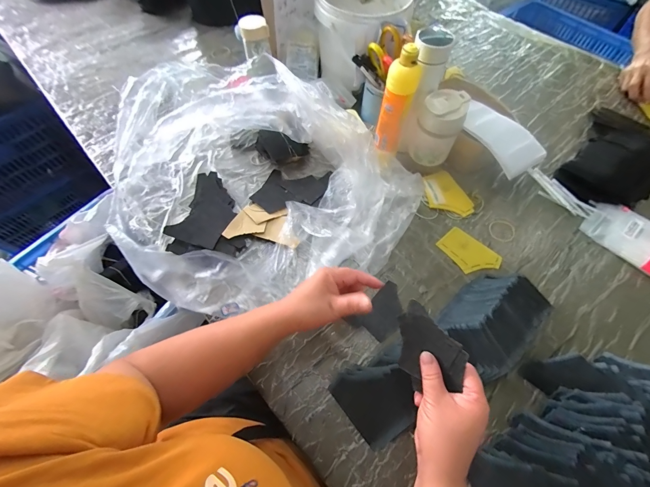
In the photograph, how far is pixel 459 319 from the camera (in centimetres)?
45.2

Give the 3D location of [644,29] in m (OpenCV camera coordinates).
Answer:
(0.840, -0.562, 0.768)

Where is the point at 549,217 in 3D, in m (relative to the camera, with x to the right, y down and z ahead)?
(0.446, -0.052, 0.582)

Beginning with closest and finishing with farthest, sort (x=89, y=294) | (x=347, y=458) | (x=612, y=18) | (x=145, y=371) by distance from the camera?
(x=145, y=371) → (x=347, y=458) → (x=89, y=294) → (x=612, y=18)

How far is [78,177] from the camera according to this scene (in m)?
1.186

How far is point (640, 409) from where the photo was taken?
14.38 inches

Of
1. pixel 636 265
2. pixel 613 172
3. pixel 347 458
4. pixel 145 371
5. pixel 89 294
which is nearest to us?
pixel 145 371

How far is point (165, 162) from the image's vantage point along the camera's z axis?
0.602 meters

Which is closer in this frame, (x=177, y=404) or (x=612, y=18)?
(x=177, y=404)

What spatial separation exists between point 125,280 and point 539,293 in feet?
3.088

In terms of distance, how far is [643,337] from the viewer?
47.5 centimetres

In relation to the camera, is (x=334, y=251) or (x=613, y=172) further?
(x=613, y=172)

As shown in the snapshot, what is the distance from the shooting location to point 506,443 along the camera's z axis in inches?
15.22

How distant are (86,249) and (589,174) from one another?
1106 millimetres

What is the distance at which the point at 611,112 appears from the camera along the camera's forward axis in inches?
27.67

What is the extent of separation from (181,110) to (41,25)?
33.10 inches

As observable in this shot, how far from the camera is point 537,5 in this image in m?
1.281

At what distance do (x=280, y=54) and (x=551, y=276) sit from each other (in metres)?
0.747

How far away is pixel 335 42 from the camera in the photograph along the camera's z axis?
0.629 meters

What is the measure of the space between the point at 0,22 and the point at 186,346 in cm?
116.1

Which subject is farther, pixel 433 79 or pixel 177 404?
pixel 433 79

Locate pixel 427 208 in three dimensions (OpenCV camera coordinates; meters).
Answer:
(0.206, -0.071, 0.591)

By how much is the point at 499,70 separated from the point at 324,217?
69.3 cm
